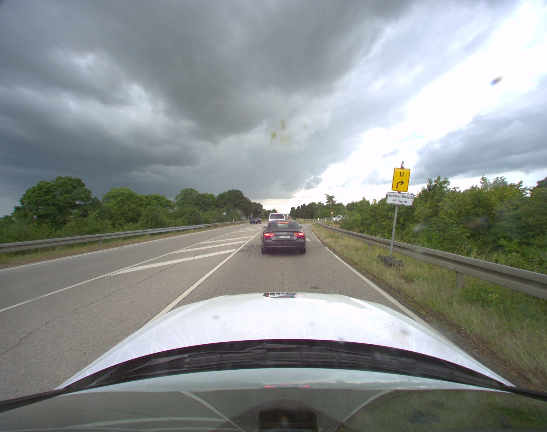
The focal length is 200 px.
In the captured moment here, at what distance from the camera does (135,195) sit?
147ft

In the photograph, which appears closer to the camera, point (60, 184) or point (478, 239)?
point (478, 239)

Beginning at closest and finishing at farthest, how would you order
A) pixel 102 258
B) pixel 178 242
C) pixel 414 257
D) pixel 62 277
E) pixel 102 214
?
pixel 414 257 → pixel 62 277 → pixel 102 258 → pixel 178 242 → pixel 102 214

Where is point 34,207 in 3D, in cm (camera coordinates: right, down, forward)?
(-3353, -99, 2828)

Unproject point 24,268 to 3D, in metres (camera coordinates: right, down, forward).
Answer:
(-8.11, 1.69, 6.57)

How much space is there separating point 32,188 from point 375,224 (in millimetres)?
50098

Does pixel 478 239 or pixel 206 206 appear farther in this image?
pixel 206 206

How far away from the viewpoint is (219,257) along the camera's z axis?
776cm

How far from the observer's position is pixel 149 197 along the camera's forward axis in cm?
5668

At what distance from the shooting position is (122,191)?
4312 centimetres

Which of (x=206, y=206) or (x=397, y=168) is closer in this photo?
(x=397, y=168)

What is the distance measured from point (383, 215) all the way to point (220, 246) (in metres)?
23.2

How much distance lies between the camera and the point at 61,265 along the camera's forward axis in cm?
673

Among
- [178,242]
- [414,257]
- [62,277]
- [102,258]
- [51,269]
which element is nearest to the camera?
[414,257]

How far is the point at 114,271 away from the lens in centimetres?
601

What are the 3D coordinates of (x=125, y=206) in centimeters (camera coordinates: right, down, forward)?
(-3136, -173, 4237)

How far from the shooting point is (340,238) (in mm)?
11881

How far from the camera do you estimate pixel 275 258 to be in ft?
24.9

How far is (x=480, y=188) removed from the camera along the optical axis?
47.3 ft

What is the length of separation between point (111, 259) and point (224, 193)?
240 ft

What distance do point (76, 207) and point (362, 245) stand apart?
4265cm

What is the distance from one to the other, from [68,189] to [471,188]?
161 feet

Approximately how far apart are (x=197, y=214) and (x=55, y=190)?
20845 millimetres
